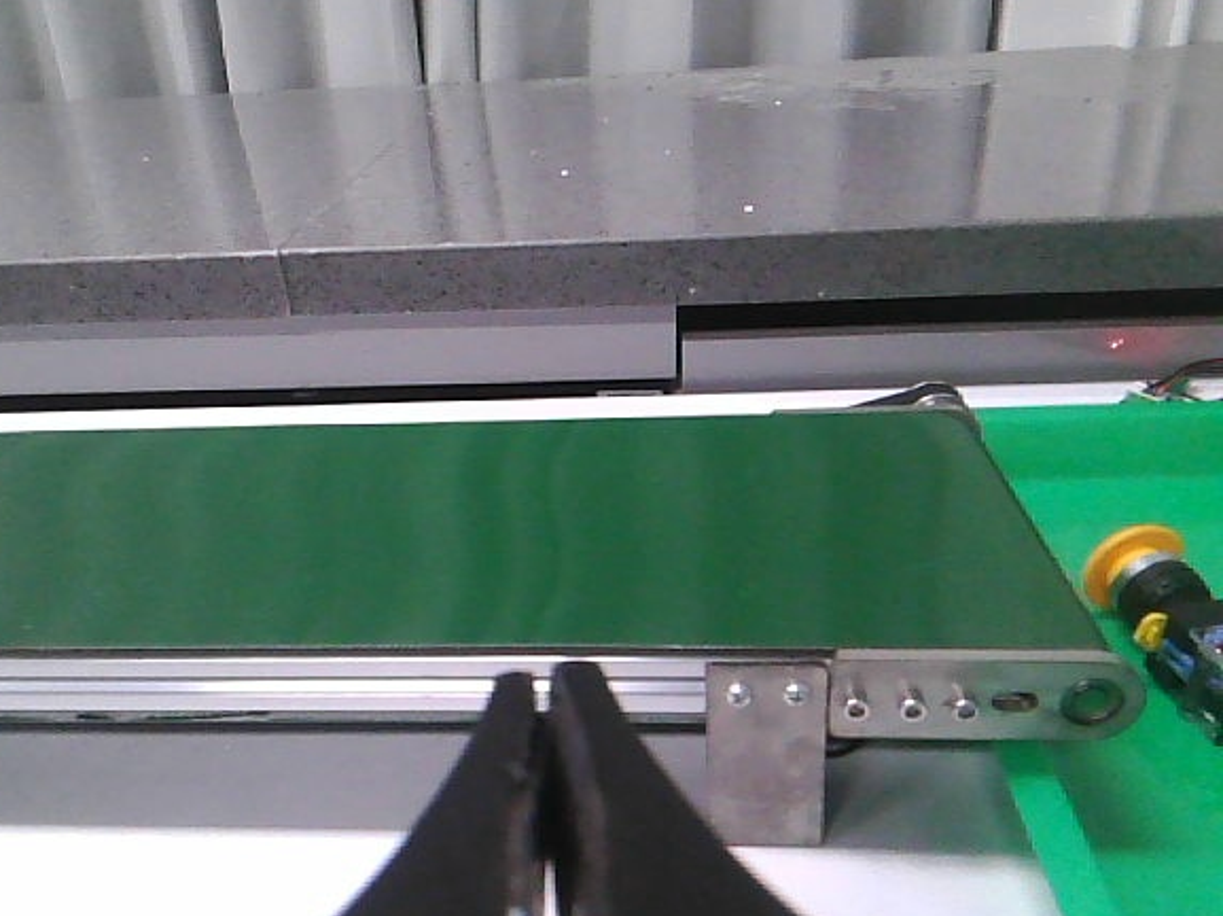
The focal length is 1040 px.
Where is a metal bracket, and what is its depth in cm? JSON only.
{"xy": [768, 745], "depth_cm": 30.1}
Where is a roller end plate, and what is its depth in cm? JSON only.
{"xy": [993, 707], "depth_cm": 28.6}
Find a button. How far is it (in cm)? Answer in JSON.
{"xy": [1151, 599], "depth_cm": 36.7}
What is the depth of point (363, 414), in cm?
61.5
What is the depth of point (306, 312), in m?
0.597
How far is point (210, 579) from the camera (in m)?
0.341
